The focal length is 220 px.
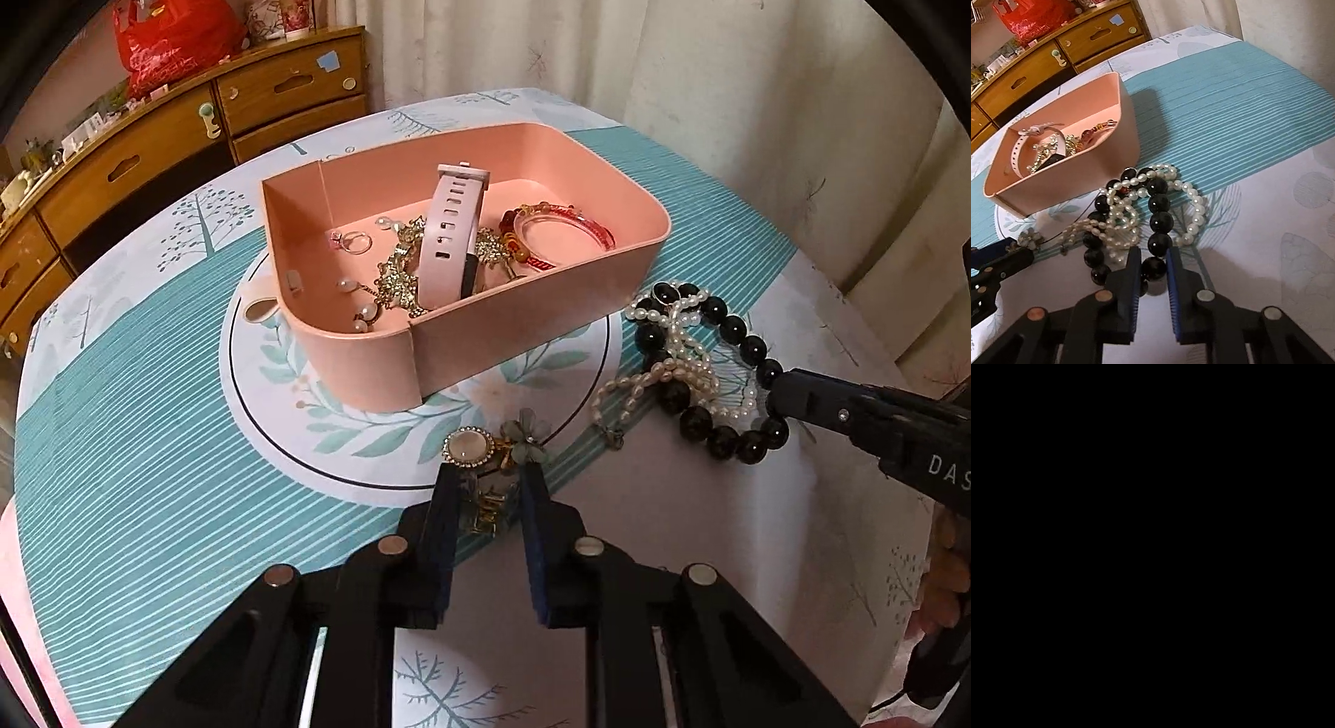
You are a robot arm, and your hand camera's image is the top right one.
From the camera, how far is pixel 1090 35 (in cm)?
74.5

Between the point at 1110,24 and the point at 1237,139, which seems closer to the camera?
the point at 1237,139

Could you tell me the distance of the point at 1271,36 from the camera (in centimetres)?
22.4

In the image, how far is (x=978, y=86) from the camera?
2.579ft

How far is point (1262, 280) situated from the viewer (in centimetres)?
11.4

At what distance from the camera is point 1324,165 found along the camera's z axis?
0.452 feet

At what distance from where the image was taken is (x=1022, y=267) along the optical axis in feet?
0.540

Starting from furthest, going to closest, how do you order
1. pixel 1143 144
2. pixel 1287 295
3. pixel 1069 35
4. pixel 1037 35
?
pixel 1037 35 > pixel 1069 35 > pixel 1143 144 > pixel 1287 295

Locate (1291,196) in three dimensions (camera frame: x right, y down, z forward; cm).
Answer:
(9.9, 0.9, 13.6)

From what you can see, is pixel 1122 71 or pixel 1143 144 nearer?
pixel 1143 144

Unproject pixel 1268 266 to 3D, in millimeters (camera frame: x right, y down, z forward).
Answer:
(72, 52, 117)

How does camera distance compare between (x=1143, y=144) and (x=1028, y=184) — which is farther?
(x=1143, y=144)

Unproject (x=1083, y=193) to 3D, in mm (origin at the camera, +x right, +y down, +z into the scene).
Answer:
(-65, 10, 199)

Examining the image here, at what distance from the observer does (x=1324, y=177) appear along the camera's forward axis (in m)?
0.133

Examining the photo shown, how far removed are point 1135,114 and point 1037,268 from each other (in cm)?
19.2

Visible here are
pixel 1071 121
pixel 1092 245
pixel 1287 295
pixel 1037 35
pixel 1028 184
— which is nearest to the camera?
pixel 1287 295

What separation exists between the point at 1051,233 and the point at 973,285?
0.303 feet

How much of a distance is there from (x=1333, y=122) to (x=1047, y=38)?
38.22 inches

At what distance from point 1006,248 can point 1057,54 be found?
0.883 meters

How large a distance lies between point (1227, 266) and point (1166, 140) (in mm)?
125

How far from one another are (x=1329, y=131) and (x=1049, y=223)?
0.919 ft

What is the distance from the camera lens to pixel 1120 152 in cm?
17.9

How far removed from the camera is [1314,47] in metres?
0.172
